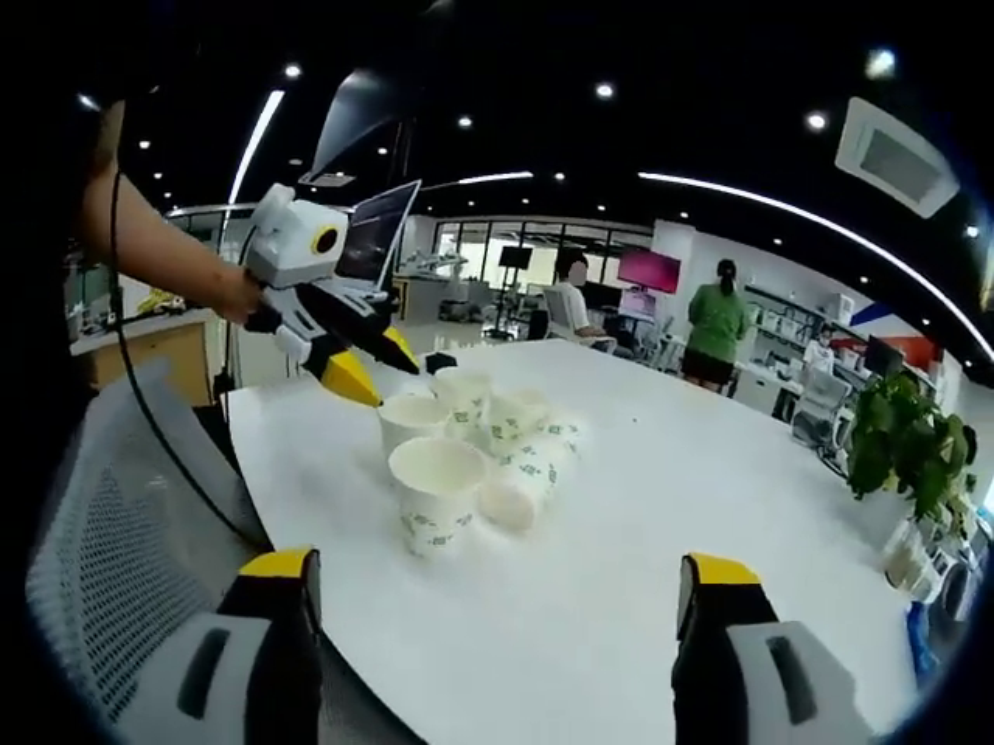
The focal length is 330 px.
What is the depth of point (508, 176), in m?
3.66
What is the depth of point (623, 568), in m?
0.26
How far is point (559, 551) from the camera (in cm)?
27.5
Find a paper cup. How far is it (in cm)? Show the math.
Location: (516, 415)
Opposite edges: (489, 424), (543, 420)
Size in the image = sqrt((543 - 489)^2 + (424 - 420)^2) = 54 px
True size: about 6.6 cm
Distance from the camera = focal length * true size / size in the image = 330 * 6.6 / 54 = 40.3 cm
